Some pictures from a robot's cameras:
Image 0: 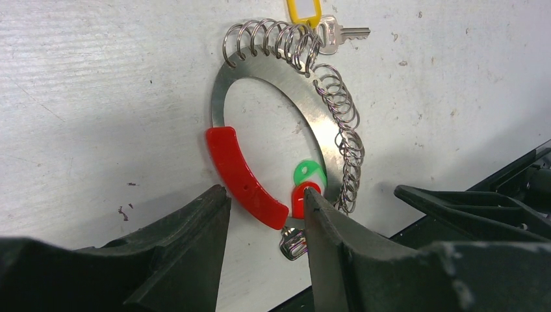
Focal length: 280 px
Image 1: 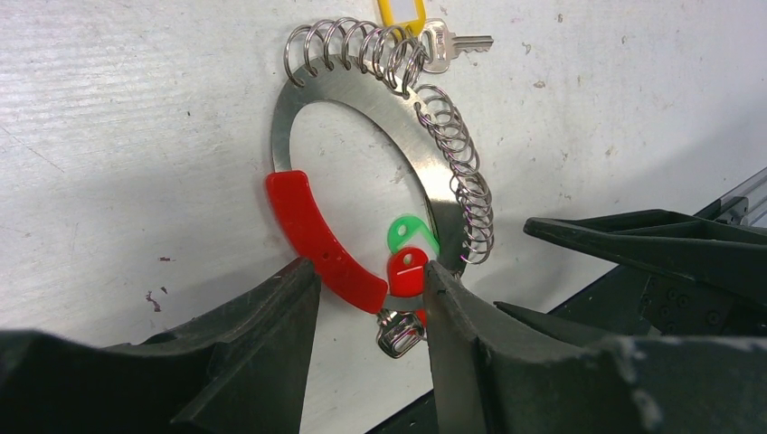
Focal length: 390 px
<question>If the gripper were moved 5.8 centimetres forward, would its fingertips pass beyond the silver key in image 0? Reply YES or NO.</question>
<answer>NO.</answer>
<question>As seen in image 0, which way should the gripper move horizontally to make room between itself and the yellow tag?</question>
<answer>Left.</answer>
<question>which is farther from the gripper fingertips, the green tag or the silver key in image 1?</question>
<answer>The silver key.</answer>
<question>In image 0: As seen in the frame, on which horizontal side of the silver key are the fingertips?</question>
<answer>Left.</answer>
